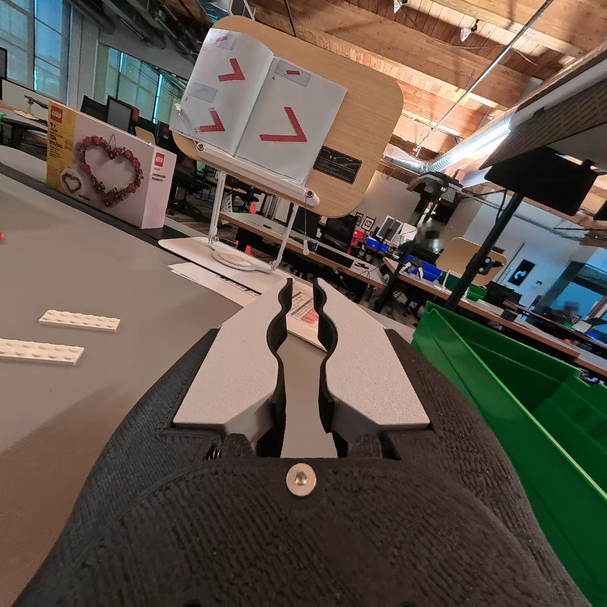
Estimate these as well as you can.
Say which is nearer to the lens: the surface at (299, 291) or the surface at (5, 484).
surface at (5, 484)

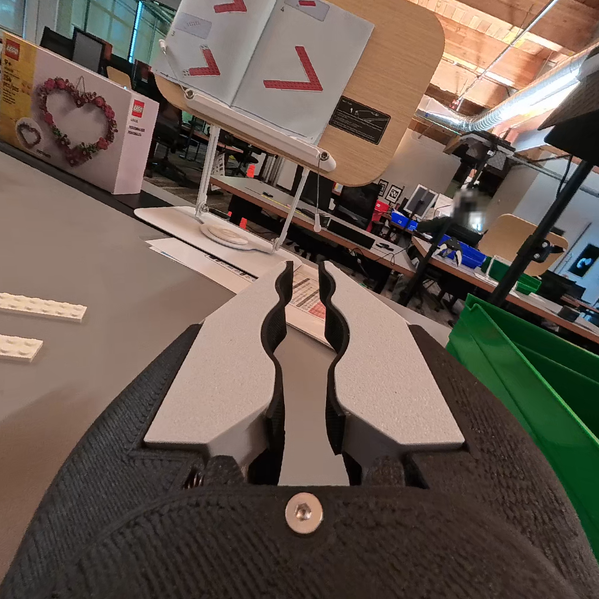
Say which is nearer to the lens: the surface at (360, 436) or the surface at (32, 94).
surface at (360, 436)

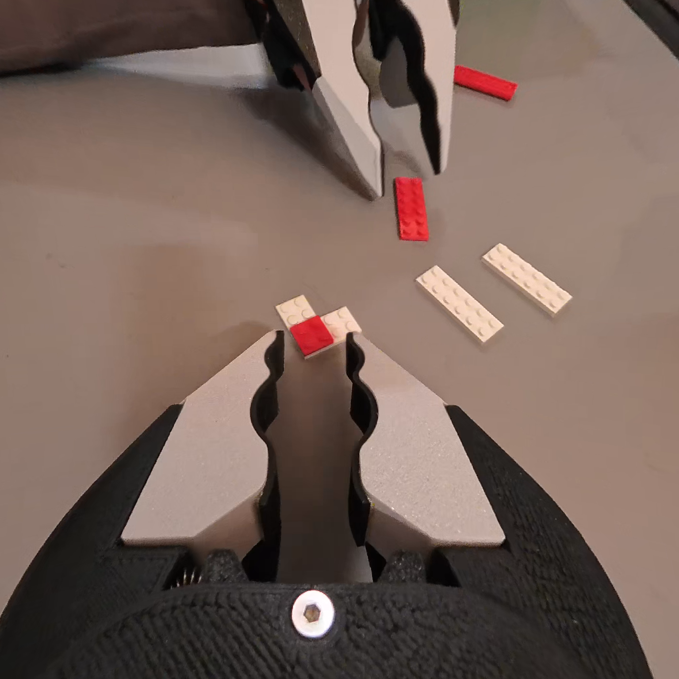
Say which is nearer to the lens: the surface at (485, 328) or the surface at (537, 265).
surface at (485, 328)

